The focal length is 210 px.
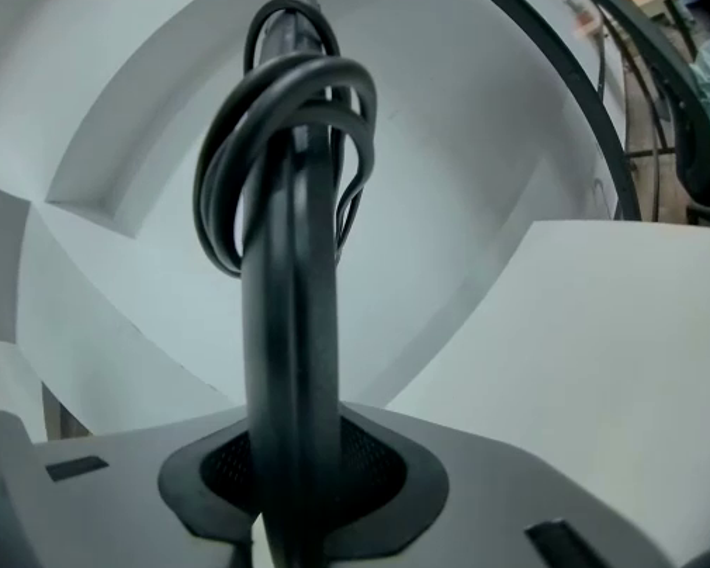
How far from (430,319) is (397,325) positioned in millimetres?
91

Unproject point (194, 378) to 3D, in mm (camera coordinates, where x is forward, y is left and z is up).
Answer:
(234, 226, -138)

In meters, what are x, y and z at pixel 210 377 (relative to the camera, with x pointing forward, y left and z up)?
(0.408, 0.341, -0.227)

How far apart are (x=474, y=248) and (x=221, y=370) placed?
687 millimetres

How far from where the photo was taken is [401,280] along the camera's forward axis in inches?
19.19

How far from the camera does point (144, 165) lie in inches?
11.92

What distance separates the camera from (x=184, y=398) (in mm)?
236

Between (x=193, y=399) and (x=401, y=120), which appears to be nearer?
(x=193, y=399)

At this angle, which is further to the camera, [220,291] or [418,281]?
[418,281]

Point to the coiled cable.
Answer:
(276, 117)

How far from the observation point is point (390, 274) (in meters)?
0.478

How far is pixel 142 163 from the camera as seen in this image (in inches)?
11.84

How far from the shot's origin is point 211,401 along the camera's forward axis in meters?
0.246

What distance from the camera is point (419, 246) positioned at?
482mm

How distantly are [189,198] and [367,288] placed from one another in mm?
439

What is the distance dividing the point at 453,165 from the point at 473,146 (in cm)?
8.6

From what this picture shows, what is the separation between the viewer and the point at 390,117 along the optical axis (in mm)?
412

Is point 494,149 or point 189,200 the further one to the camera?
point 494,149
